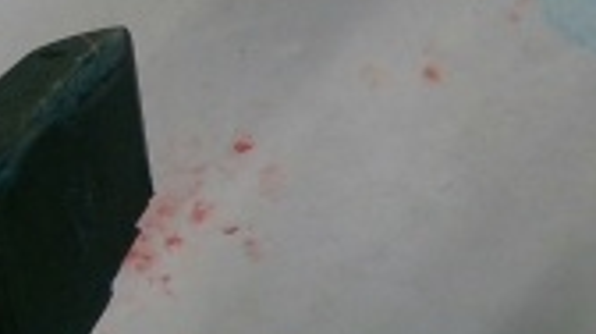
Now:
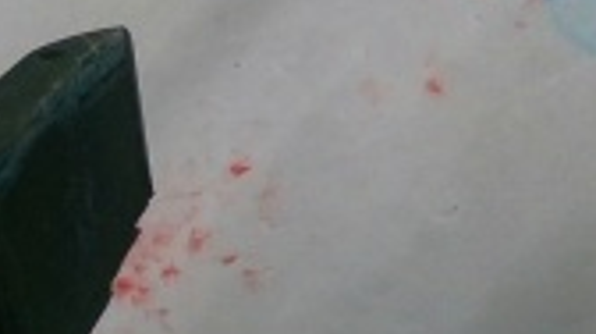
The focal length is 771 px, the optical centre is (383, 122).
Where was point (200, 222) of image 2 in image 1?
[204, 195]
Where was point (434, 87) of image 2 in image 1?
[431, 73]
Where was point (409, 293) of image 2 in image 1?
[404, 262]
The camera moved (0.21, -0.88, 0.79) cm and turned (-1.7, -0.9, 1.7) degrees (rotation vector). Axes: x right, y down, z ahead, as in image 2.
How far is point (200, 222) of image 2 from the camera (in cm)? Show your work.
In image 1: (204, 195)
Lens distortion: small
Corrected for the turn = (204, 195) rotated by (1.7, 0.9, -1.7) degrees = (219, 177)
Disparity in y = 177 - 222 = -45 px
Pixels from centre = 177 - 122 = 55 px
Depth = (focal length × move down - pixels from centre × move ahead) / disparity = (771 × (-0.88) - 55 × 0.79) / (-45) = (-678.48 - 43.45) / (-45) = -721.93 / (-45) = 16.0 cm
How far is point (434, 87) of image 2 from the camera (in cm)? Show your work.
In image 1: (431, 73)
Lens distortion: small
Corrected for the turn = (431, 73) rotated by (1.7, 0.9, -1.7) degrees = (441, 48)
Disparity in y = 48 - 87 = -39 px
Pixels from centre = 48 - 122 = -74 px
Depth = (focal length × move down - pixels from centre × move ahead) / disparity = (771 × (-0.88) - (-74) × 0.79) / (-39) = (-678.48 - (-58.46)) / (-39) = -620.02 / (-39) = 15.9 cm
